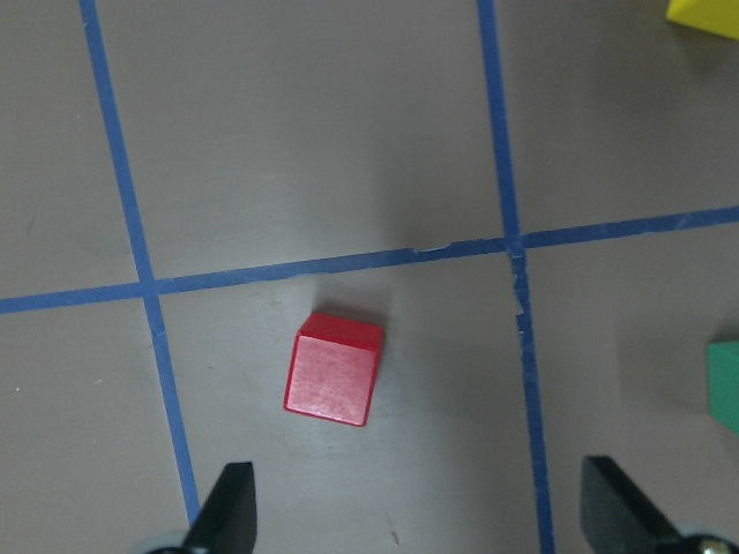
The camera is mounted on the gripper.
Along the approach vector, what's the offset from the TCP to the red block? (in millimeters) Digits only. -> 130
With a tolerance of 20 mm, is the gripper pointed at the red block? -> No
